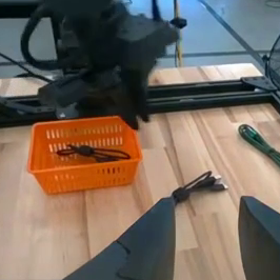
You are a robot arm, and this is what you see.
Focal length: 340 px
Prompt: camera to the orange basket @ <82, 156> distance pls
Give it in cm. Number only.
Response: 54

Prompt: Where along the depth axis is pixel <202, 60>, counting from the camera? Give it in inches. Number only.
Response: 110

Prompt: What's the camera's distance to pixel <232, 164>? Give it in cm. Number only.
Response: 55

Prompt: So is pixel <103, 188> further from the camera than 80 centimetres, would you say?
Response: No

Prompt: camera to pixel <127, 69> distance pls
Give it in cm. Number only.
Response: 38

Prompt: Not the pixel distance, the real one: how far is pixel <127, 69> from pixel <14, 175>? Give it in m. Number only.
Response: 0.27

